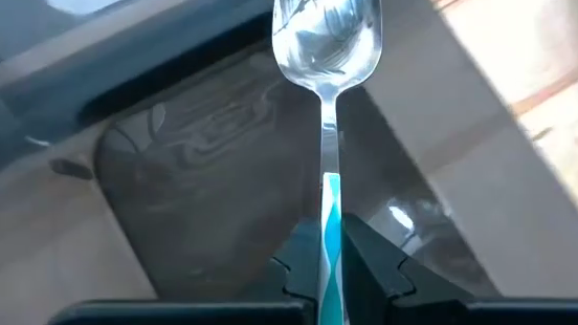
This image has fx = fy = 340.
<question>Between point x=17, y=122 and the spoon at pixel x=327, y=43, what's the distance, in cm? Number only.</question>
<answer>12.8</answer>
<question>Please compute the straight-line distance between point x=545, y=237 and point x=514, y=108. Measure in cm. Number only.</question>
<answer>6.1</answer>
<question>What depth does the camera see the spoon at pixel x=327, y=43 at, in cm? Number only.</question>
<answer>11.4</answer>
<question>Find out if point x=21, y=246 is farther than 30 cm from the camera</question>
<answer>No</answer>
